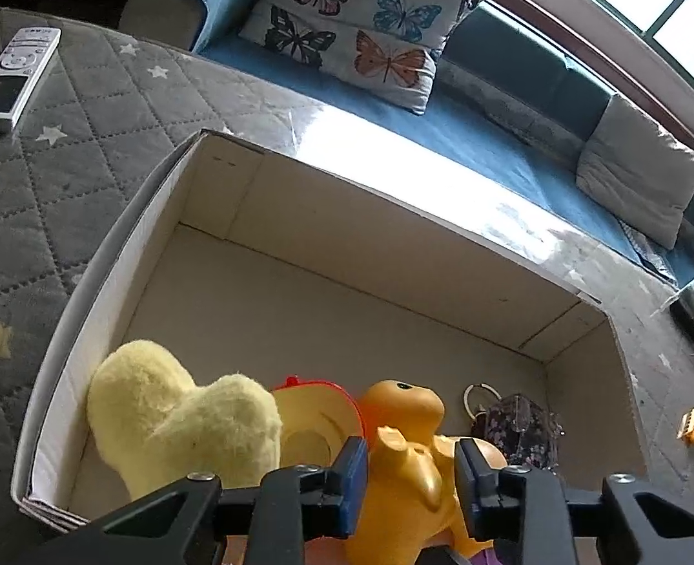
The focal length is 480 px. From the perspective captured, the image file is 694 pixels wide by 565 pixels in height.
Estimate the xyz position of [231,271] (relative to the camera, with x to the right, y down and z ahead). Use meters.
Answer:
(-0.065, -0.007, 0.266)

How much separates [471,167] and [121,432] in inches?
52.10

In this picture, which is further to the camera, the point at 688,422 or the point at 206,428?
the point at 688,422

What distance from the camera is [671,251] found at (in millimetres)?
1854

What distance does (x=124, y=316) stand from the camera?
0.662 feet

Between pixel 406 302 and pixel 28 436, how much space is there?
0.235 metres

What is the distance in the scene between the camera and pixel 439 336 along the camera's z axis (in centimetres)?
30.5

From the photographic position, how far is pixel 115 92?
341 mm

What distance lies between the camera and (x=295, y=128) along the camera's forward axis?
41.0 cm

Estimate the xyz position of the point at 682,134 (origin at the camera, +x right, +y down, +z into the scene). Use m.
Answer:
(1.746, -0.858, 2.030)

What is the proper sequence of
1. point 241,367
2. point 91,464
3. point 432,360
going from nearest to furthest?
point 91,464 < point 241,367 < point 432,360

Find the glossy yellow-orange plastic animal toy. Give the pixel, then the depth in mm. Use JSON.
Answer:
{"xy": [401, 498], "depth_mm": 159}

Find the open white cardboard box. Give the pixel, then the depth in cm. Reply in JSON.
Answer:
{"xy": [106, 291], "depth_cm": 15.7}

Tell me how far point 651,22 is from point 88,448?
3.056 m

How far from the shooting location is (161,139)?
326 mm

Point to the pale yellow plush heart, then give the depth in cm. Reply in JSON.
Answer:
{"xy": [175, 421], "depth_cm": 14.8}

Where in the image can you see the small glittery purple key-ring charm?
(515, 428)

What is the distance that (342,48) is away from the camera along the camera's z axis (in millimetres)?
1323

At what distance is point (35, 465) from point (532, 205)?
1.751 ft

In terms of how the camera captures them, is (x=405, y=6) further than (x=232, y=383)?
Yes

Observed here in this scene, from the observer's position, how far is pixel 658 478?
315mm
